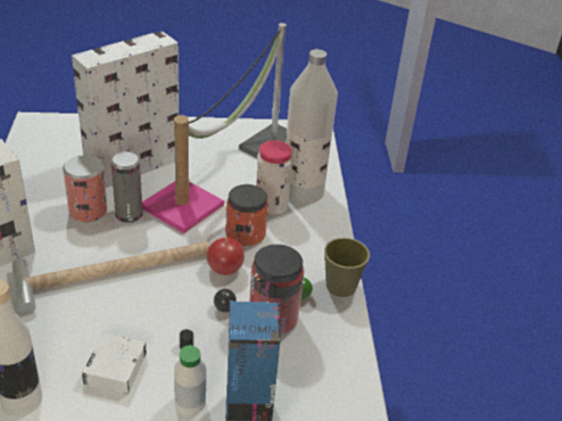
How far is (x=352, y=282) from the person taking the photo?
1316 mm

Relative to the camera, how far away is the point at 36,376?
109.3cm

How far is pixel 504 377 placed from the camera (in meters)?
2.146

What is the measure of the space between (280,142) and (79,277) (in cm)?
44.7

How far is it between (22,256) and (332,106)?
62.5cm

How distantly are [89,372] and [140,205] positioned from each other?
1.297 ft

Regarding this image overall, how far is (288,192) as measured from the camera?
148.7cm

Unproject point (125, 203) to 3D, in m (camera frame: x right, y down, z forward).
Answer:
(-0.289, -0.014, 1.419)

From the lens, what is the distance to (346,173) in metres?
2.846

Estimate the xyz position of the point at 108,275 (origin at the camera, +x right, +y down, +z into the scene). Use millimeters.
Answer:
(-303, 115, 1342)

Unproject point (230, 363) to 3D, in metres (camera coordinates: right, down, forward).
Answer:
(-0.067, 0.202, 1.013)

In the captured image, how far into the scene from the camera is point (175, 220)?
4.755ft

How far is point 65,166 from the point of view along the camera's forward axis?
1.398 metres

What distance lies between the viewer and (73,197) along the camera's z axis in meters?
1.410

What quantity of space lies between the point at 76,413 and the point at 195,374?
0.631 feet

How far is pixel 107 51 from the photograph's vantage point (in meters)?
1.406
